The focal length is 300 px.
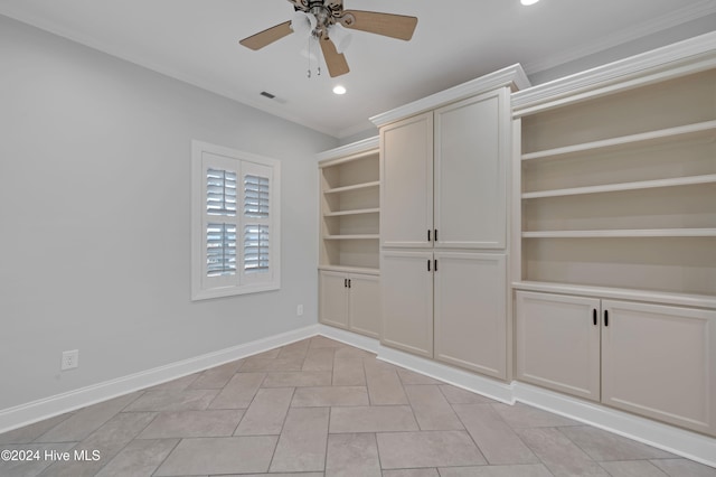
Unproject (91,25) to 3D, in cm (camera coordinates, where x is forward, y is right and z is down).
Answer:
(222, -199, -159)

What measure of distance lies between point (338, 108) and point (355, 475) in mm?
3497

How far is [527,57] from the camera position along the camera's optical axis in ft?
8.54

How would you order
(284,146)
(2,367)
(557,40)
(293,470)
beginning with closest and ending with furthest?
(293,470) < (2,367) < (557,40) < (284,146)

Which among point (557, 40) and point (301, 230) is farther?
point (301, 230)

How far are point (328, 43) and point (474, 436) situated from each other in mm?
2750

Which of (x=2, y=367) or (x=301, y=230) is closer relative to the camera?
(x=2, y=367)

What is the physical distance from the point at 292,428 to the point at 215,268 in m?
1.76

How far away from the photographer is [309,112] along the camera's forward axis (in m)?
3.73

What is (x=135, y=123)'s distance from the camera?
2594mm

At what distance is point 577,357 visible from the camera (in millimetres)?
2174

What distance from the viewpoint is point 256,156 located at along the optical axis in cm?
343

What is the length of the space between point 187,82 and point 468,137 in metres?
2.73

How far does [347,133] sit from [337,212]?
3.89ft

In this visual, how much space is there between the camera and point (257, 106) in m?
3.46

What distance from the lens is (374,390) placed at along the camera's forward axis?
2582 millimetres

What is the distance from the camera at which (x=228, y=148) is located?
126 inches

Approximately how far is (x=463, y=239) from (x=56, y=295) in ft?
10.6

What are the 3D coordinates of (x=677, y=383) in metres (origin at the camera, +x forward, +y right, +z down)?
(1.83, 1.97, 0.89)

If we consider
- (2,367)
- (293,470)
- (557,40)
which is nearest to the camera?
(293,470)

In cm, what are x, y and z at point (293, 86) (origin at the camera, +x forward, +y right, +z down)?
(311, -67, -158)

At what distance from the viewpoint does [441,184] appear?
2.77 m
